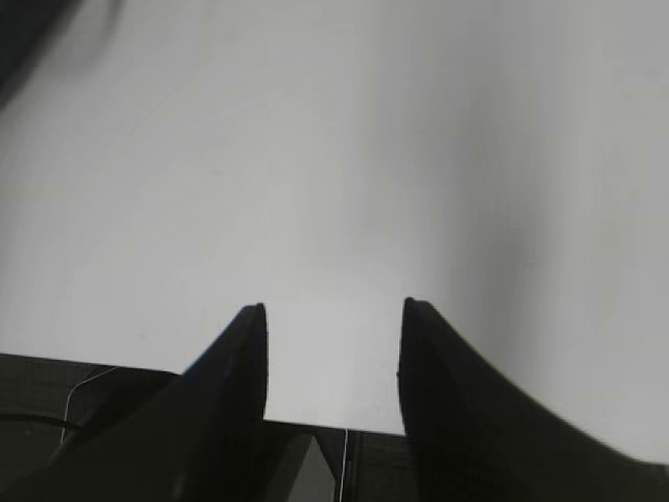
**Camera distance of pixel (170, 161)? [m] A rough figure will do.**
0.37 m

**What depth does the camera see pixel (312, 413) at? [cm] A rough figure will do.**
34 cm

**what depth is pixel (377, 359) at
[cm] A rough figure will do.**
34 cm

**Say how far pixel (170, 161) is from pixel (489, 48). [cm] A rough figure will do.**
24 cm

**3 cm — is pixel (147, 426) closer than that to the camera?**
No

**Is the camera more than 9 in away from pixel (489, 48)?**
Yes

